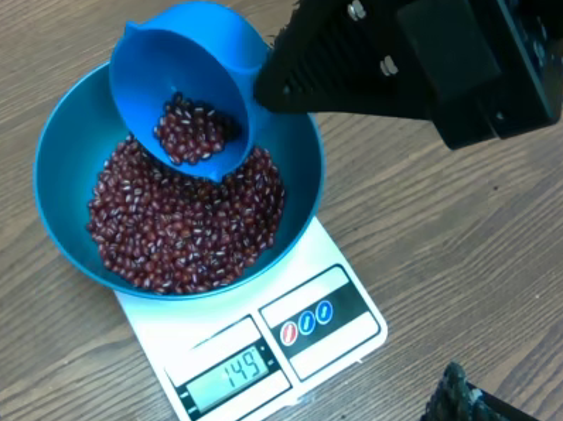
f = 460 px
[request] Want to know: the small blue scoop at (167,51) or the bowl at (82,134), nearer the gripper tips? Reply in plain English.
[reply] The jaws are nearer to one of the small blue scoop and the bowl at (82,134), namely the small blue scoop.
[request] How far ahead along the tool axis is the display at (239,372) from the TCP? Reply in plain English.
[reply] Along the tool axis, the display at (239,372) sits beyond the tool tip by 16.2cm.
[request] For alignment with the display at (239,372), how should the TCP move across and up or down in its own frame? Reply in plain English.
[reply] To center the display at (239,372) on the tool axis, the gripper moves 1.5cm right and 14.1cm down.
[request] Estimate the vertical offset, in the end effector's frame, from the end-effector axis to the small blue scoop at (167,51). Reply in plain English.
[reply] For the arm to point straight at the small blue scoop at (167,51), its up/down shift in the tool frame is 5.3cm up.
